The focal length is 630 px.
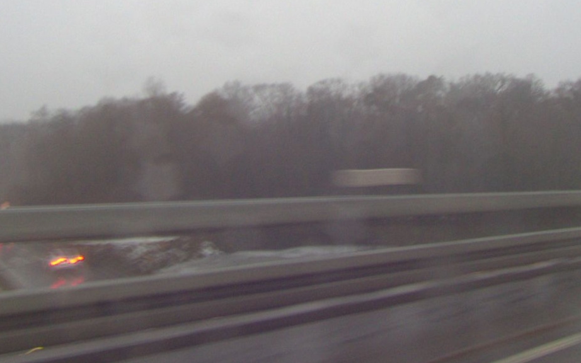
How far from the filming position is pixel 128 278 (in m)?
43.7

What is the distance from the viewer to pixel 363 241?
6.21m

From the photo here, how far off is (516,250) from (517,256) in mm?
98

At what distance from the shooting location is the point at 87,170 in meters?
3.68

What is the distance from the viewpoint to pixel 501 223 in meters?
8.72

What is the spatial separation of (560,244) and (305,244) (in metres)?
2.84

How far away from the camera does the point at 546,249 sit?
22.2 feet

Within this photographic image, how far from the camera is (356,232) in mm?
5697

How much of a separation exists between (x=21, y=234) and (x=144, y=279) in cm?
4098

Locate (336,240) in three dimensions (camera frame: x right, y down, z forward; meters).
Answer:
(0.46, 0.58, 6.47)

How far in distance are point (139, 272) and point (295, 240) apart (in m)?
42.5

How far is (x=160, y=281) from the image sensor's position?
42.9 metres

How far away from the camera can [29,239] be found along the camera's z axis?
3477 millimetres

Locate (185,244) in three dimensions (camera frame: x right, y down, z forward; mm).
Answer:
(-919, 522, 5420)

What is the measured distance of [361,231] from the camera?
5.62 metres

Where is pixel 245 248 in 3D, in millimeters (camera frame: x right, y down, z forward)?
(-431, 603, 5881)
